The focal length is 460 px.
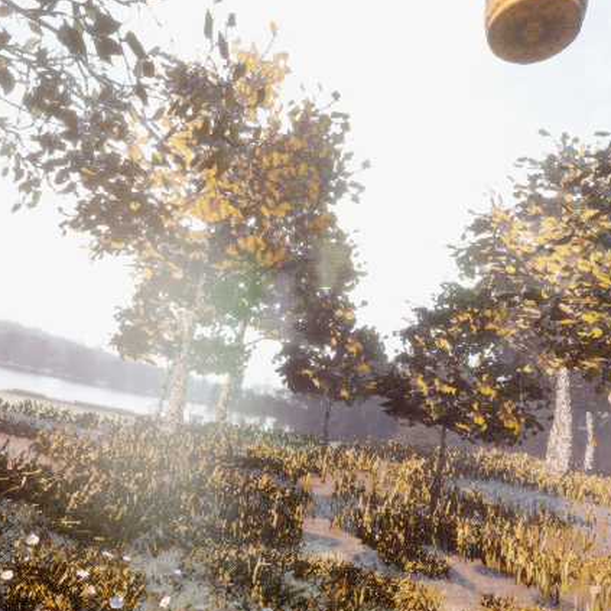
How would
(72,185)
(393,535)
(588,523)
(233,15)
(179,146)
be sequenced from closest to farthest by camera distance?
(233,15), (393,535), (588,523), (72,185), (179,146)

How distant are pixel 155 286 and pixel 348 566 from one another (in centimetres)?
2679

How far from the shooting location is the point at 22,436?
95.1 feet

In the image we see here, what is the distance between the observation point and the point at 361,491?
2604cm

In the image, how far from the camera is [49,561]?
1152 cm

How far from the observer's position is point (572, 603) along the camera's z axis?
16.4 metres

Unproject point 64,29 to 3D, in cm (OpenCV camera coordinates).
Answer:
(-992, -1138, 1852)

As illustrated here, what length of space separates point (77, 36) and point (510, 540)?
83.7ft

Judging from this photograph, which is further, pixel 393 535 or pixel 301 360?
pixel 301 360

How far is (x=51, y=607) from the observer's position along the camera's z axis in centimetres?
954

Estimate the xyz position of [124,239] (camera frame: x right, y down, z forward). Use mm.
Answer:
(-12218, -4574, 31138)

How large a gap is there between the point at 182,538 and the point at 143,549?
182 centimetres

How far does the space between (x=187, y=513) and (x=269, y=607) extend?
25.7 feet

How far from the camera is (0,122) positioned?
2355cm

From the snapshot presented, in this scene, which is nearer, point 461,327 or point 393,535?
point 393,535

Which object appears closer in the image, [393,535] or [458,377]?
[393,535]

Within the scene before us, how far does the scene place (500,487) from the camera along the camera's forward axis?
3388cm

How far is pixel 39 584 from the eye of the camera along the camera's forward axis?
1018 cm

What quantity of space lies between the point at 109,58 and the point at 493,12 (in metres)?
11.9

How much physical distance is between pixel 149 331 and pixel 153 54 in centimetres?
2337

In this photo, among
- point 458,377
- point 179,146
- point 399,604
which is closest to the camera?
point 399,604

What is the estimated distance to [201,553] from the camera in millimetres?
14421

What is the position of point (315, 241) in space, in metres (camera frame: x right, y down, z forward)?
(0.69, -4.47, 31.73)
